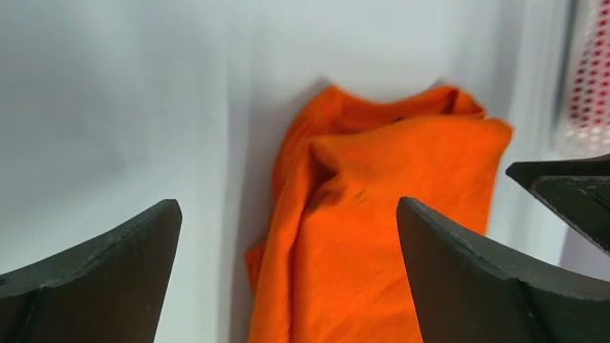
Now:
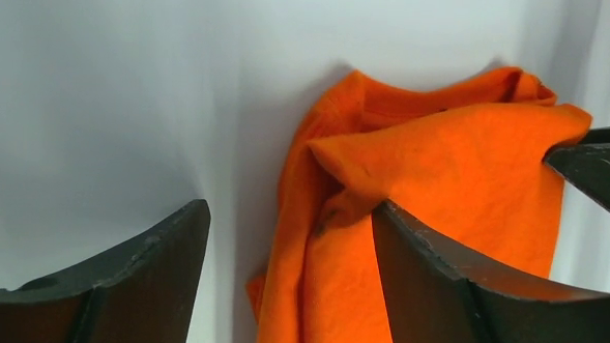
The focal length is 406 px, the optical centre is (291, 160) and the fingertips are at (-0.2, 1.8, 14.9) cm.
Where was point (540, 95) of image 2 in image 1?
[473, 110]
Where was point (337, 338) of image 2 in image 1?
[320, 293]
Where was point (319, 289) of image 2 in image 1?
[309, 253]
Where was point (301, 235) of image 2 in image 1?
[297, 211]
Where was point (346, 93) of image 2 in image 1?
[327, 102]
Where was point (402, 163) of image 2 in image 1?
[375, 159]
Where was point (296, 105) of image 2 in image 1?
[288, 110]
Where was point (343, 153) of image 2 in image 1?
[335, 150]
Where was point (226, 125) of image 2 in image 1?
[236, 123]
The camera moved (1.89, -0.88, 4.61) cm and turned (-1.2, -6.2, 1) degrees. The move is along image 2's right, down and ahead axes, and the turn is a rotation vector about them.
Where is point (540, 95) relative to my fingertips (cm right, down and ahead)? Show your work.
Match in image 1: (473, 110)
Lens distortion: small
With the camera's turn undone = (473, 110) rotated by (1.2, 6.2, -1) degrees = (528, 94)
Disparity in x = 528 - 540 = -12 px
Pixels from centre = 528 - 291 = 237 px
Depth = (focal length * move right - pixels from centre * move ahead) / disparity = (406 * 1.89 - 237 * 4.61) / (-12) = (767.34 - 1092.57) / (-12) = -325.23 / (-12) = 27.1 cm
Right of the camera ≈ 16.8 cm
Down from the camera ≈ -4.4 cm
Offset = (right, down, depth) - fingertips = (16.8, -4.4, 27.1) - (-0.2, 1.8, 14.9) = (17.0, -6.2, 12.2) cm
If I closed now, would that point be between the fingertips? no
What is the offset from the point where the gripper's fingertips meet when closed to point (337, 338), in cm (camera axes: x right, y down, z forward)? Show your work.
Match in image 1: (320, 293)
Lens distortion: small
With the camera's turn undone = (320, 293) rotated by (1.2, 6.2, -1) degrees = (367, 285)
Disparity in y = 285 - 338 = -53 px
Pixels from centre = 285 - 160 = 125 px
Depth = (focal length * move down - pixels from centre * move ahead) / disparity = (406 * (-0.88) - 125 * 4.61) / (-53) = (-357.28 - 576.25) / (-53) = -933.53 / (-53) = 17.6 cm
Right of the camera = (x - centre x) * depth / focal length = (337 - 291) * 17.6 / 406 = 2.0 cm
Down from the camera = (y - centre y) * depth / focal length = (338 - 160) * 17.6 / 406 = 7.7 cm
Offset = (right, down, depth) - fingertips = (2.0, 7.7, 17.6) - (-0.2, 1.8, 14.9) = (2.2, 5.9, 2.7) cm
If I closed now, would that point be between the fingertips? no
